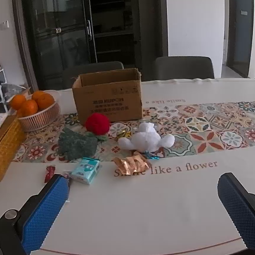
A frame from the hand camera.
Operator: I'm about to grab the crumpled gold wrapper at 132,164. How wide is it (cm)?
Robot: Probably around 4.6cm.
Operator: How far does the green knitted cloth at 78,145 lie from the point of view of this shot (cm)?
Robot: I'd say 51.2cm.
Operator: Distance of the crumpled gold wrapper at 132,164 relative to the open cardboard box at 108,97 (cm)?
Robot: About 25.5cm apart.
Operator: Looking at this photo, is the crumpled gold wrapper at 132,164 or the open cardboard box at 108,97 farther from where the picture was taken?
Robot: The open cardboard box is further.
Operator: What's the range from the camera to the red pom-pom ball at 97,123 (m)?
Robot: 0.551m.
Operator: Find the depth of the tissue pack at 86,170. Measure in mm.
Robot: Maybe 430mm.
